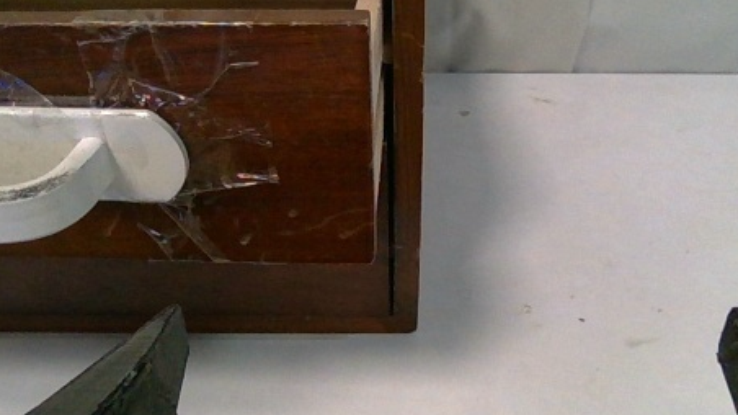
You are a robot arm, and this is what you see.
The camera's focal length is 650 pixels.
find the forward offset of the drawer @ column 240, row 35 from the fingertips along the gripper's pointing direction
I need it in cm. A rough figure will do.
approximately 9 centimeters
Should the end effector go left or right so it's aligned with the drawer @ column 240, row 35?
left
